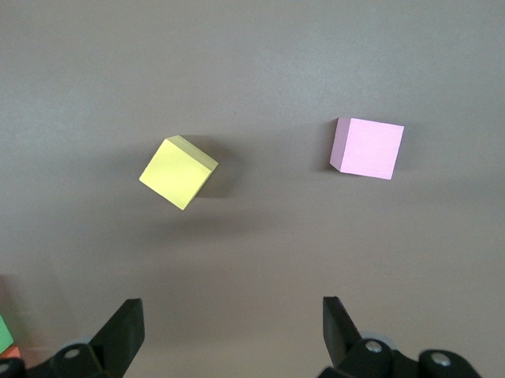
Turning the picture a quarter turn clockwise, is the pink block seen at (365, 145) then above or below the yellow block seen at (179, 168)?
Below
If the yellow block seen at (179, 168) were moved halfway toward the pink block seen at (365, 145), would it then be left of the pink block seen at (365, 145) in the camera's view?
Yes
